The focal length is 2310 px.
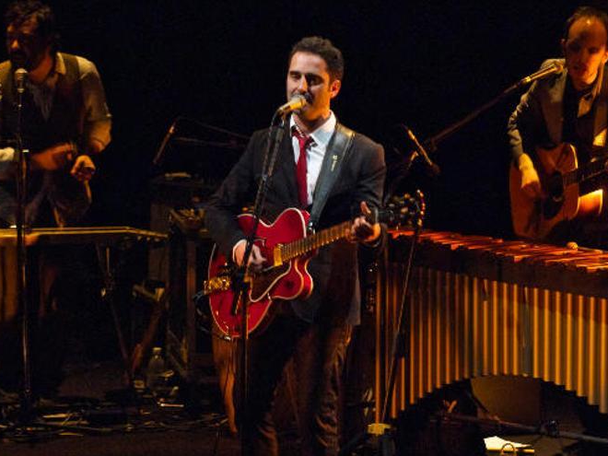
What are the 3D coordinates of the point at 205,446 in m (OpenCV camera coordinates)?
(-0.49, 1.10, 11.61)

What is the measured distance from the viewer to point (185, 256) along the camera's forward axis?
13.1 metres

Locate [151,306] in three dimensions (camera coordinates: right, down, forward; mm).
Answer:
(-963, 495, 14604)

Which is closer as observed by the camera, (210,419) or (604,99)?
(604,99)

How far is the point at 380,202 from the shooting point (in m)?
8.79

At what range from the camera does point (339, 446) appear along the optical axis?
429 inches

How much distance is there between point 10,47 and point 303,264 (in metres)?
4.36

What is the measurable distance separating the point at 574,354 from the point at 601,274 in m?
0.53

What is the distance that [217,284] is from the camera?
9.46 m

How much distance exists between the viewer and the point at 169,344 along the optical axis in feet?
45.9

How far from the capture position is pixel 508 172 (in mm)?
13210

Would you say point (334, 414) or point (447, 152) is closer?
point (334, 414)

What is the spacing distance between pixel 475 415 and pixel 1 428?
2.46m

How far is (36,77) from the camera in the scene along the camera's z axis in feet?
42.0

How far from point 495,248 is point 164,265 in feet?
18.0

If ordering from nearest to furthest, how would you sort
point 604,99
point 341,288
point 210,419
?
point 341,288, point 604,99, point 210,419

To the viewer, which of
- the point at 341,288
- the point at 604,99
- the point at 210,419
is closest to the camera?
the point at 341,288

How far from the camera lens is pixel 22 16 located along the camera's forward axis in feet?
41.1

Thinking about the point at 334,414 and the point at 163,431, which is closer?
the point at 334,414

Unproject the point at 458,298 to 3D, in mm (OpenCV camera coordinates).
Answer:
(674, 306, 10098)

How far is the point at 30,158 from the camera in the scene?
12.8m

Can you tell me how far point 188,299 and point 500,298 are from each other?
12.9 ft

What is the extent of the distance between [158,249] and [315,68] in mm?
6542
